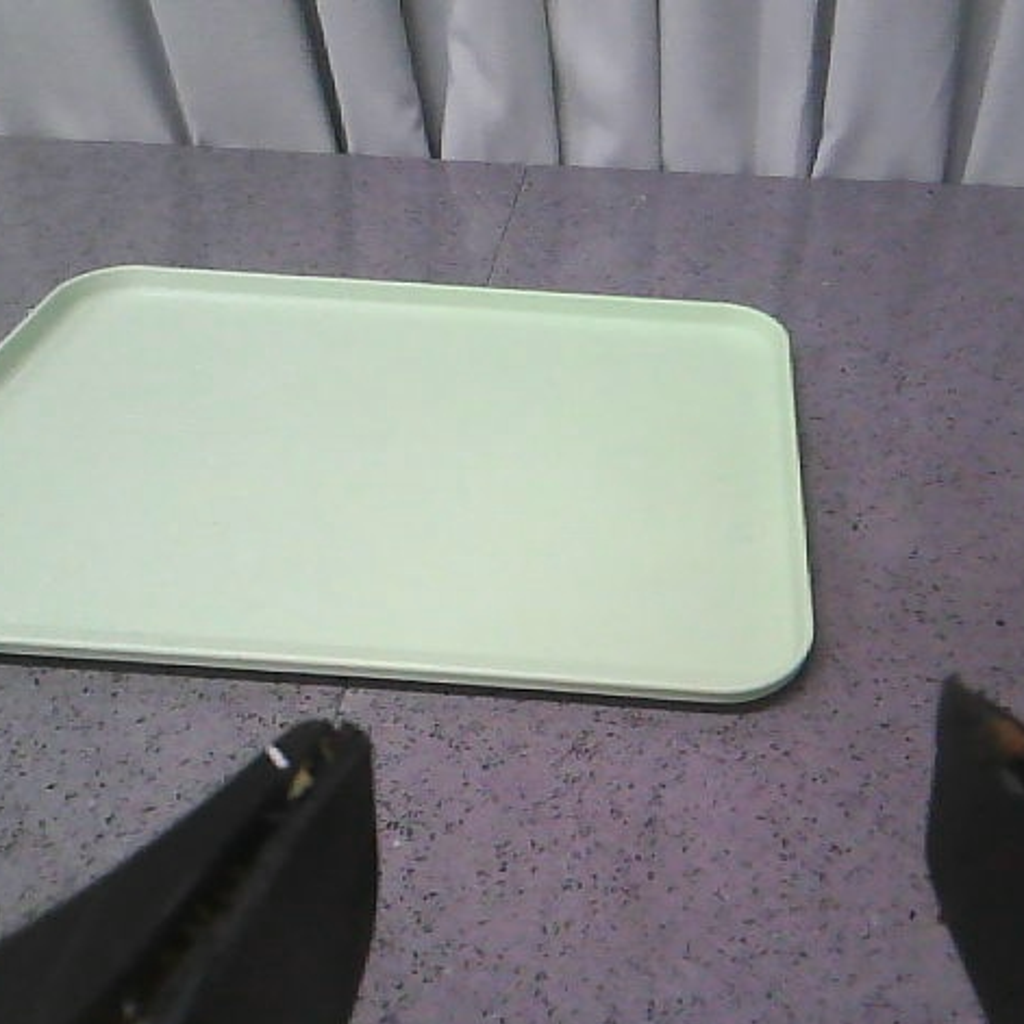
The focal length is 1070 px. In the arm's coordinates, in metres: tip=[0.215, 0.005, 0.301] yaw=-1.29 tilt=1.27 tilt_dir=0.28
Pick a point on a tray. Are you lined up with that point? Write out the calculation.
Tray: at (203, 468)
Spot straight below the gripper: below the image
Offset right in the image ≈ -0.184 m
Offset up in the image ≈ 0.297 m
Image right, in the arm's axes = (cos(yaw), sin(yaw)) = (cos(-1.29), sin(-1.29)) = (0.277, -0.961)
Image up, in the arm's axes = (-sin(yaw), cos(yaw)) = (0.961, 0.277)
Move = offset right × image right + offset up × image up = -0.184 × (0.277, -0.961) + 0.297 × (0.961, 0.277) = (0.234, 0.259) m
Goal = tip + move = (0.215, 0.005) + (0.234, 0.259) = (0.449, 0.264) m
Length of the move = √(0.234² + 0.259²) = 0.349 m
Lined up (within 0.02 m)? 0.349 ≥ 0.02, so no
